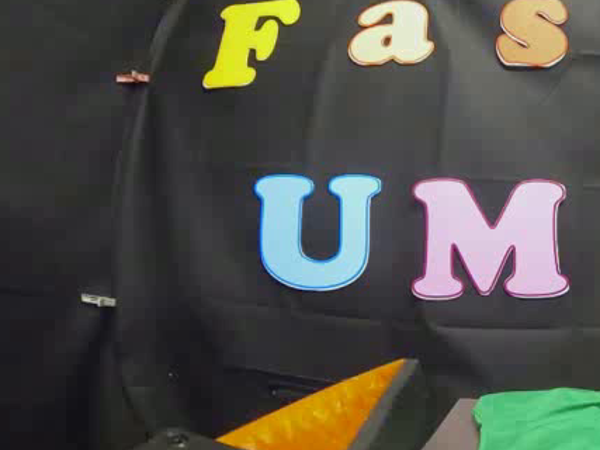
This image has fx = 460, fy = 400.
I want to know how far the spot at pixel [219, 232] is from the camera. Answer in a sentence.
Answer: The spot at pixel [219, 232] sits about 124.7 cm away.
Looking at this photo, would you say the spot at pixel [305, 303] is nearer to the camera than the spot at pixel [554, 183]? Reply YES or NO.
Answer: NO
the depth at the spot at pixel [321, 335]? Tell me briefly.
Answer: About 109.4 cm.
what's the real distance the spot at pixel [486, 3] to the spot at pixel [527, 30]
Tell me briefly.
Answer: About 15.8 cm apart.
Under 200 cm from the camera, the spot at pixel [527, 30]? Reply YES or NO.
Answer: YES
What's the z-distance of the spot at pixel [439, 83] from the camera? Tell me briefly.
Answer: 108.0 cm or so.
